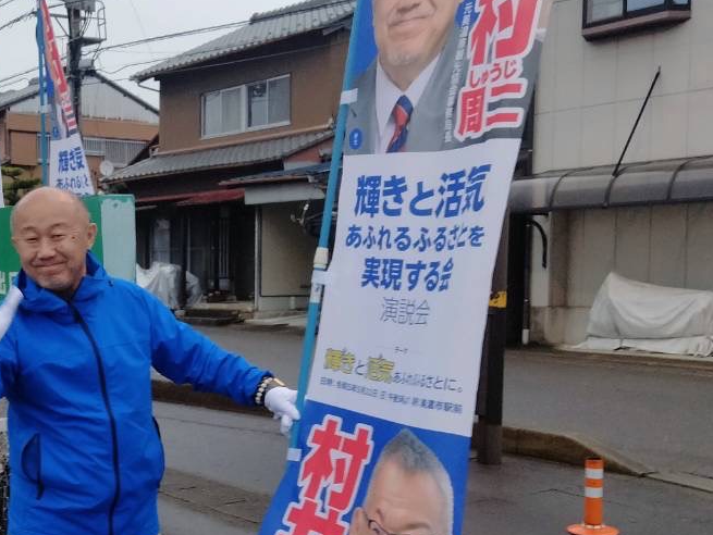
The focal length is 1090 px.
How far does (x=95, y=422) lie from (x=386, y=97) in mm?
1189

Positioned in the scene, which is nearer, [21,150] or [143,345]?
[143,345]

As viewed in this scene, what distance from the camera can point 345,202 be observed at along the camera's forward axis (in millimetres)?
3152

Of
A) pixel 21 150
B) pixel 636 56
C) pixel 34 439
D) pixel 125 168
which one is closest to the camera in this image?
pixel 34 439

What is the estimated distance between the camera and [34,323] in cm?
285

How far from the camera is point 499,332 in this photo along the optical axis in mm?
8933

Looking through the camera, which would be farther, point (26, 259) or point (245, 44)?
point (245, 44)

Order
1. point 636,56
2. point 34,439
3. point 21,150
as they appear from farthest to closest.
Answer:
point 21,150 → point 636,56 → point 34,439

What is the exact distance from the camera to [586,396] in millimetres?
13112

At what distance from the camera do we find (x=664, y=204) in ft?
56.5

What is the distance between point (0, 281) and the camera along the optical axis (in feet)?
17.3

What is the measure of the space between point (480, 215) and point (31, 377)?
1.22 metres

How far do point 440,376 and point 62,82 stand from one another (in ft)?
21.2

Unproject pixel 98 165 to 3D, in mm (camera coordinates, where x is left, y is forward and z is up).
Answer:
(7226, 30407, 2890)

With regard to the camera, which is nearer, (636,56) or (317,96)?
(636,56)

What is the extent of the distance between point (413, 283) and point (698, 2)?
15904 mm

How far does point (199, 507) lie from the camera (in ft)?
25.0

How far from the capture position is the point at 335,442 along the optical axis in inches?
120

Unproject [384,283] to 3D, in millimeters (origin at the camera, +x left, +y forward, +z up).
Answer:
(-71, 2973, -44)

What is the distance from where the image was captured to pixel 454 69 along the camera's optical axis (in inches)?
114

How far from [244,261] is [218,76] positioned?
457 centimetres

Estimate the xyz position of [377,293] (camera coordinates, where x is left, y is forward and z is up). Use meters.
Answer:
(-0.05, 2.99, -0.07)

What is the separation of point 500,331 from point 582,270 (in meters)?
10.5
